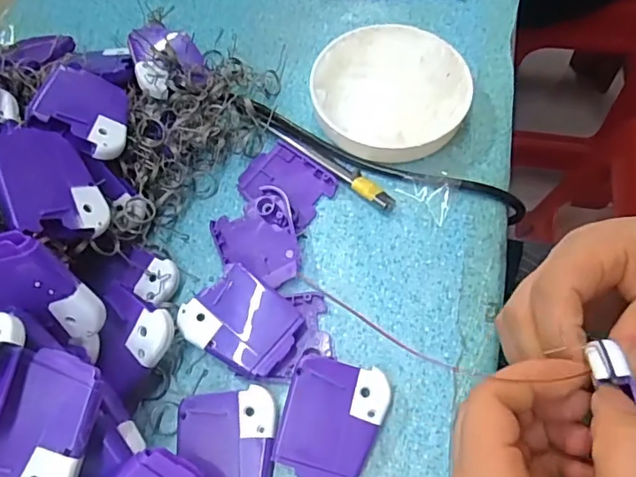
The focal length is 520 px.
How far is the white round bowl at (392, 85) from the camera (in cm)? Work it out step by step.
Edge pixels: (310, 93), (473, 93)
Physical span ≈ 11.4 cm
Apparent span = 473 − 310 = 163 px
Distance = focal length × physical span / apparent span = 520 × 11.4 / 163 = 36.4 cm
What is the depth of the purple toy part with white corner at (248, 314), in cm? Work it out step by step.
Edge pixels: (197, 294), (283, 359)
Physical span ≈ 6.2 cm
Apparent span = √((283 − 197)² + (359 − 294)²) = 108 px
Distance = focal length × physical span / apparent span = 520 × 6.2 / 108 = 29.9 cm
